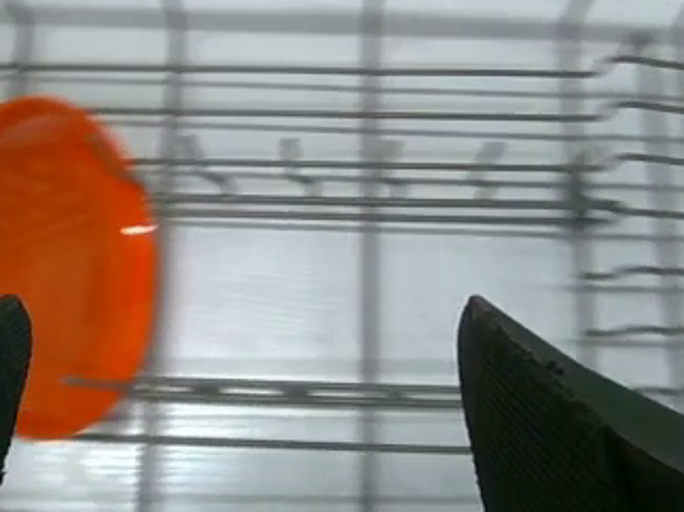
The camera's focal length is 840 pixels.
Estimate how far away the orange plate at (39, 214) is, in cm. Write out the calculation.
Physical span: about 14.5 cm
Edges: (37, 98), (37, 436)
Span in pixels = 436 - 98 = 338 px
Depth = focal length * physical span / span in pixels = 840 * 14.5 / 338 = 36.0 cm
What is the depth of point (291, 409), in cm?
43.1
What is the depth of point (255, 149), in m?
0.471
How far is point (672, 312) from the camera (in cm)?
44.9
